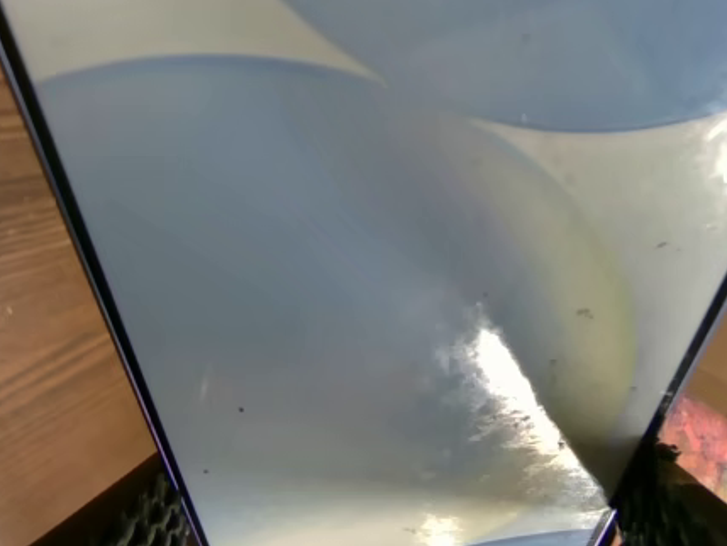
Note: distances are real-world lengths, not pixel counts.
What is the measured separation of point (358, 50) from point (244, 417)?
2.09 inches

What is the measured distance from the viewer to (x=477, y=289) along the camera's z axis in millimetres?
68

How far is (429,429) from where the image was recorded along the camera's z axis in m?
0.08

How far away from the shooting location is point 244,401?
0.258 ft

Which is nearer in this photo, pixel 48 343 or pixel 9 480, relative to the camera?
pixel 48 343

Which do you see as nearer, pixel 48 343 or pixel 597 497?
pixel 597 497

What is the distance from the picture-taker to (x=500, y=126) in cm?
5.7

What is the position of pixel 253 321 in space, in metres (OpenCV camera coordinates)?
(-0.014, 0.006, 0.071)

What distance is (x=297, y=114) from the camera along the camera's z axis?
0.06 metres

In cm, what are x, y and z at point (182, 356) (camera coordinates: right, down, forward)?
(-2.4, 1.1, 7.5)

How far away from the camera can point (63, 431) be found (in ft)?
0.96

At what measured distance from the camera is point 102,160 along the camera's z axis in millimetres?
59

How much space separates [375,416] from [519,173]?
1.61 inches

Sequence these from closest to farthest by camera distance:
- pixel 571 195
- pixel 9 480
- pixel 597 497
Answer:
pixel 571 195 → pixel 597 497 → pixel 9 480

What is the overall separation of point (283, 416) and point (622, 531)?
0.06m

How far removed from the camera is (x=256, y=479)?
0.09m

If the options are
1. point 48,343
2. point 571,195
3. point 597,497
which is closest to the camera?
point 571,195

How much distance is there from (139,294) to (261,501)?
43 millimetres

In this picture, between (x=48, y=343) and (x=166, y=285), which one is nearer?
(x=166, y=285)

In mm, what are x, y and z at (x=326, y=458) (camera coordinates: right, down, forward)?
(-6, 29, 86)

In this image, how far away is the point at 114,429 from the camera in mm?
328

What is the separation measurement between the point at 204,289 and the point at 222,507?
44mm

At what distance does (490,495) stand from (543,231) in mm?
51
